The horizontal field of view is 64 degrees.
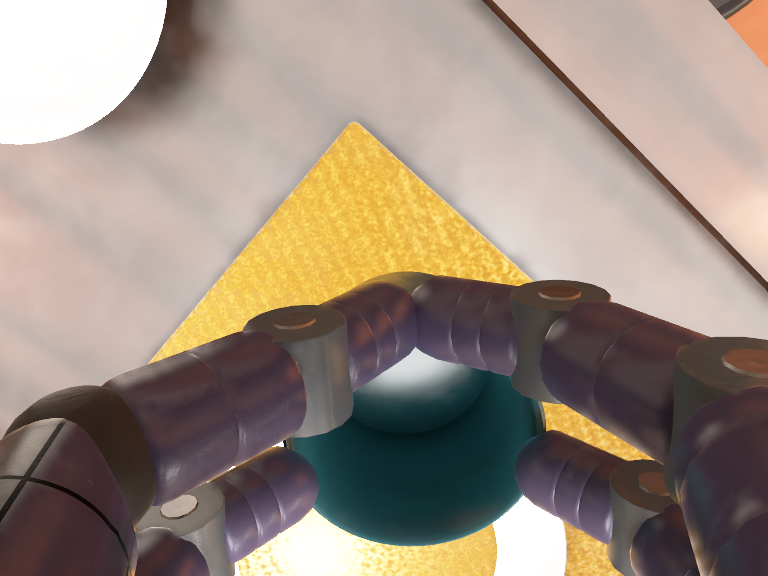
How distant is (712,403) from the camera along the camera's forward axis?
7.9 cm

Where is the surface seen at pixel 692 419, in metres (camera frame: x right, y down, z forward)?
(0.041, 0.017, 0.080)

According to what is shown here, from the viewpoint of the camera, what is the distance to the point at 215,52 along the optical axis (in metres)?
0.36

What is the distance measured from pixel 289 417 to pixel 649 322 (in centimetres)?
6.3

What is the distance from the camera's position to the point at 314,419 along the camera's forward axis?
0.11m

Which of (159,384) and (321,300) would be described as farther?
(321,300)

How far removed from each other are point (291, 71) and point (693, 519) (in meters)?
0.35

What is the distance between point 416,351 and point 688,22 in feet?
0.90

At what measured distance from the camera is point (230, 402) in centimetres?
9.7

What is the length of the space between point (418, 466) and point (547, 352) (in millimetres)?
103

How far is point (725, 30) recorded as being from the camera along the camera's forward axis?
345 mm

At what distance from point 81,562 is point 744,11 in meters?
1.48

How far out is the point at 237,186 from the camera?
389mm

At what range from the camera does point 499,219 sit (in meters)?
0.40

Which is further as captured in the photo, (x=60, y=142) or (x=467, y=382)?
(x=60, y=142)

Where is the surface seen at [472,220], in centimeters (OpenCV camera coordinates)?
(5.8, -4.4, 39.8)

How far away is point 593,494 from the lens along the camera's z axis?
0.447 ft

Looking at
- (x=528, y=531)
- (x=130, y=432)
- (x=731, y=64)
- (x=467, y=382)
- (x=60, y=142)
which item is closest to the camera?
(x=130, y=432)

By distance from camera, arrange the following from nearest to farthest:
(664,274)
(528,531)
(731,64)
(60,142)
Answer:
(731,64) → (60,142) → (664,274) → (528,531)

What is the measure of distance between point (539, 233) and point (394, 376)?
227 mm

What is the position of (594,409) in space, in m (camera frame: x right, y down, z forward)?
(0.036, 0.021, 0.103)

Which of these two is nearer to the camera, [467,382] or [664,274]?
[467,382]

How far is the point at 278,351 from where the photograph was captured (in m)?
0.10
